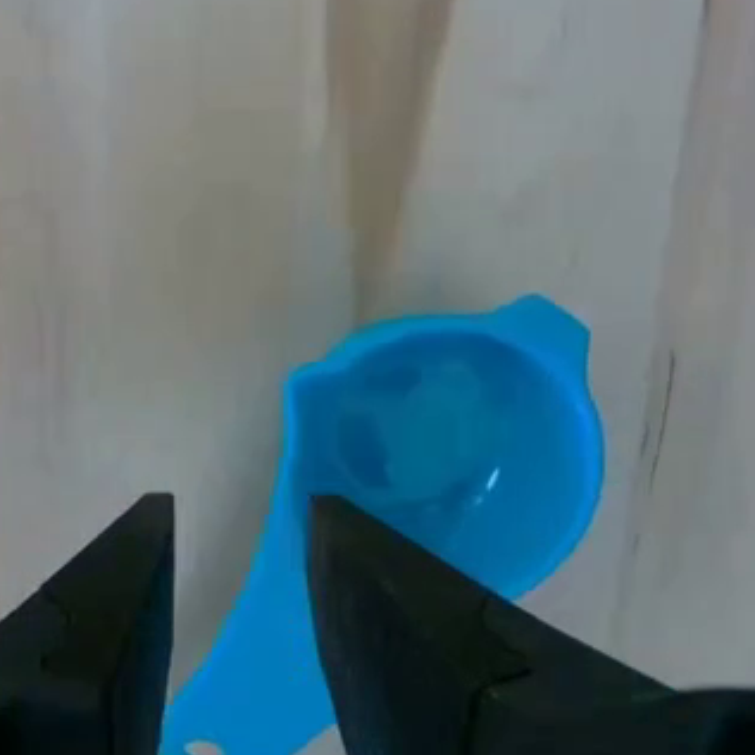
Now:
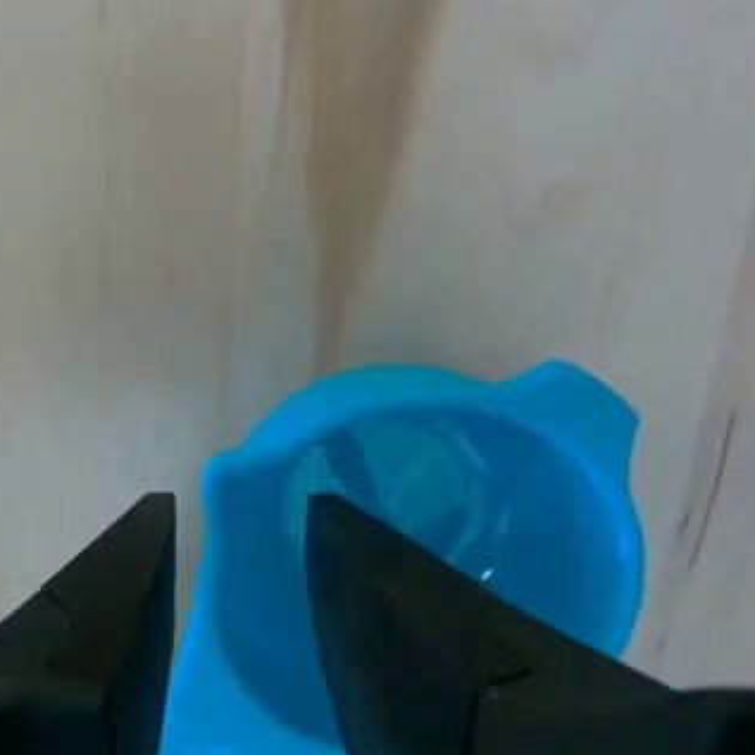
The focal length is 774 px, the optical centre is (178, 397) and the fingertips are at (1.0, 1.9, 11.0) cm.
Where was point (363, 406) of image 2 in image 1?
[394, 333]
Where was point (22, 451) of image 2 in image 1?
[132, 398]
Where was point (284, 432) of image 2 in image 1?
[342, 356]
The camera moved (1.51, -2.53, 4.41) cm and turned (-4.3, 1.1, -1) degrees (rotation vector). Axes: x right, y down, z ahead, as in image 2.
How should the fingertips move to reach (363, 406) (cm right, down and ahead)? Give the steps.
Match in image 1: (394, 333)
Lens distortion: small
Corrected for the turn = (394, 333) rotated by (4.3, -1.1, 1) degrees = (381, 278)
Parallax in y = 278 − 406 = -128 px
Pixels from centre = 278 − 397 = -119 px
Depth = (focal length × move down − pixels from centre × move ahead) / parallax = (774 × (-2.53) − (-119) × 4.41) / (-128) = (-1958.22 − (-524.79)) / (-128) = -1433.43 / (-128) = 11.2 cm
Right of the camera = (x − centre x) × depth / focal length = (363 − 178) × 11.2 / 774 = 2.7 cm
Down from the camera = (y − centre y) × depth / focal length = (406 − 397) × 11.2 / 774 = 0.1 cm
Offset = (right, down, depth) − fingertips = (2.7, 0.1, 11.2) − (1.0, 1.9, 11.0) = (1.7, -1.8, 0.2) cm
Would the fingertips close on that exact spot? maybe
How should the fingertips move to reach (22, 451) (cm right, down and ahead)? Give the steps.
Match in image 1: (132, 398)
Lens distortion: small
Corrected for the turn = (132, 398) rotated by (4.3, -1.1, 1) degrees = (117, 339)
Parallax in y = 339 − 451 = -112 px
Pixels from centre = 339 − 397 = -58 px
Depth = (focal length × move down − pixels from centre × move ahead) / parallax = (774 × (-2.53) − (-58) × 4.41) / (-112) = (-1958.22 − (-255.78)) / (-112) = -1702.44 / (-112) = 15.2 cm
Right of the camera = (x − centre x) × depth / focal length = (22 − 178) × 15.2 / 774 = -3.1 cm
Down from the camera = (y − centre y) × depth / focal length = (451 − 397) × 15.2 / 774 = 1.1 cm
Offset = (right, down, depth) − fingertips = (-3.1, 1.1, 15.2) − (1.0, 1.9, 11.0) = (-4.1, -0.8, 4.2) cm
Would the fingertips close on that exact spot? no
